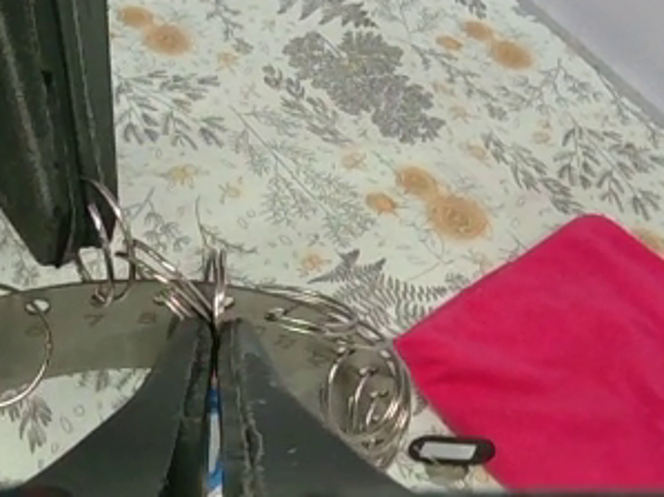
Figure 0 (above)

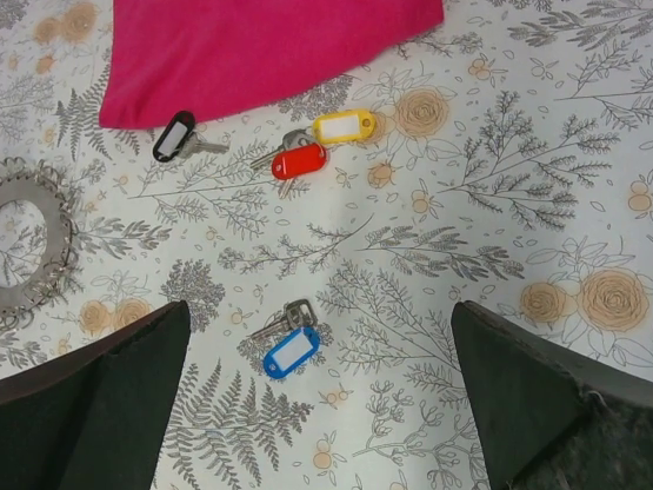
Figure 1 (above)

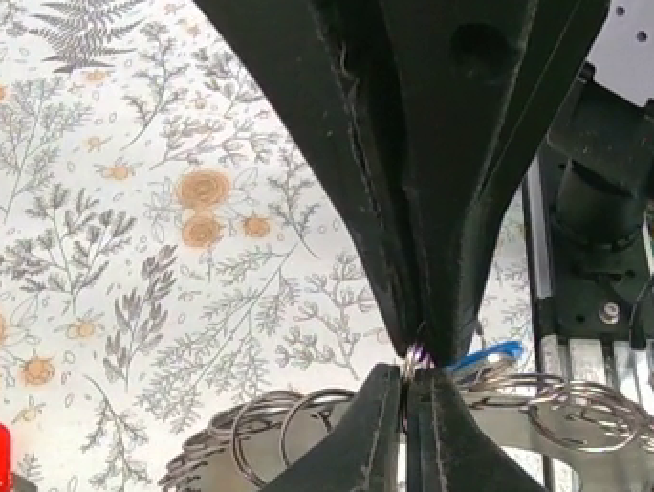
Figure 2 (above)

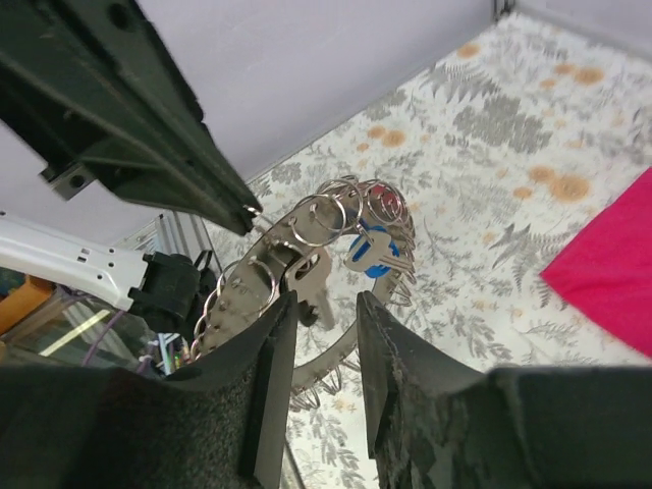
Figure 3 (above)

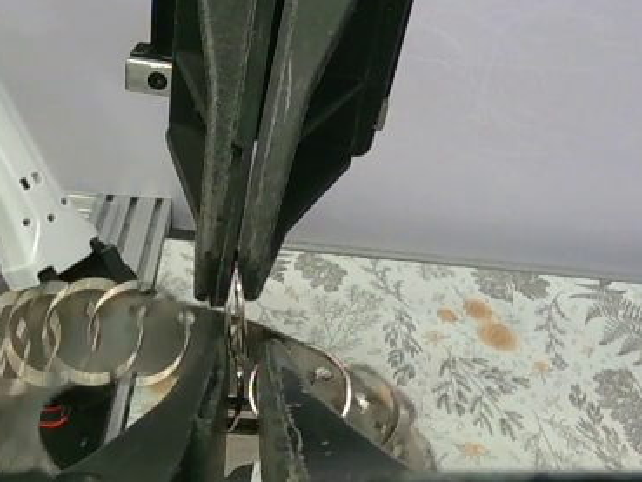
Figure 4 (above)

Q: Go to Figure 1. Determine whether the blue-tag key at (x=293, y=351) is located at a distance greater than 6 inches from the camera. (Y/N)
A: Y
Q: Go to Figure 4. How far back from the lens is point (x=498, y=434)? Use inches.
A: 24.3
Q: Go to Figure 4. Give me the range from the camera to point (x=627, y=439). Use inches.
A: 25.1
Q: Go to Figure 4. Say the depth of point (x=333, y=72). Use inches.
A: 7.2
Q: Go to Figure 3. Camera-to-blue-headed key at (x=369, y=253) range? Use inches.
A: 7.1
